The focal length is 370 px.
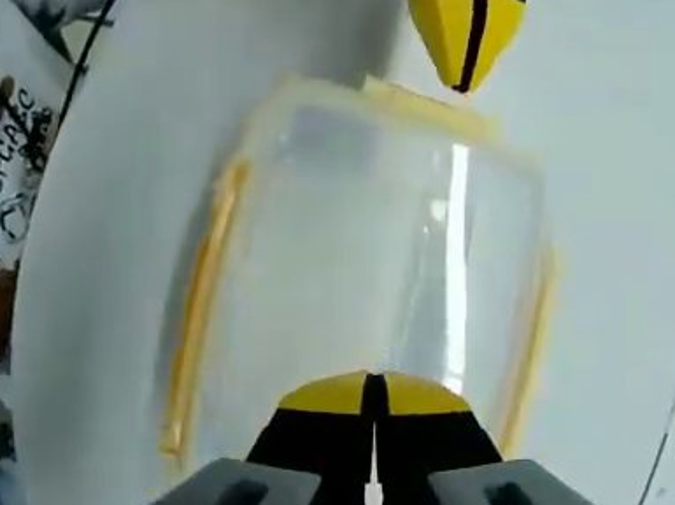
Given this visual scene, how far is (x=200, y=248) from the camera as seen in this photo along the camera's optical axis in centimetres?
20.2

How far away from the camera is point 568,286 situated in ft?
0.750

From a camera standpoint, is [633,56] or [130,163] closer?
[130,163]

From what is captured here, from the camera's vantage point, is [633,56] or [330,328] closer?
[330,328]

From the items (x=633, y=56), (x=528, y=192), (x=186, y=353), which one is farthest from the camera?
(x=633, y=56)

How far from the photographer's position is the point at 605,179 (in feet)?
0.791

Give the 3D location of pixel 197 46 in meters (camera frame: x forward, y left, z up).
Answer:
(0.211, 0.100, 0.137)

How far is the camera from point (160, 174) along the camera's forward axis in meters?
0.203

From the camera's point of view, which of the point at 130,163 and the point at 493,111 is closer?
the point at 130,163

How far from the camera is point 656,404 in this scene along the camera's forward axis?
23.3 centimetres

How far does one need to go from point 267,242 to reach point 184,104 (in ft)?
0.344

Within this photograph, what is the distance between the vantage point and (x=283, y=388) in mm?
202

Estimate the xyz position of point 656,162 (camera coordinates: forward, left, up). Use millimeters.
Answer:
(254, -313, 80)

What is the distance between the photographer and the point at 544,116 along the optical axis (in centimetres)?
23.8

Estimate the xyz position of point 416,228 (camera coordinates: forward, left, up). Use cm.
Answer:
(21.8, -4.7, 1.4)

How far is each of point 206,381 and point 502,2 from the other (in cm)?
24.6

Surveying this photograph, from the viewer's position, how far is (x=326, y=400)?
93mm

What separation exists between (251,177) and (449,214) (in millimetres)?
123

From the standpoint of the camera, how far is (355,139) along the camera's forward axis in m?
0.218

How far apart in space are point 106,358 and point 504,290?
257mm

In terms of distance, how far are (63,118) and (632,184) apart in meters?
0.462

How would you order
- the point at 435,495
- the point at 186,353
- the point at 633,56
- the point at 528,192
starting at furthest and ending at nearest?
1. the point at 633,56
2. the point at 528,192
3. the point at 186,353
4. the point at 435,495

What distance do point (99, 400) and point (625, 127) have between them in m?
0.473
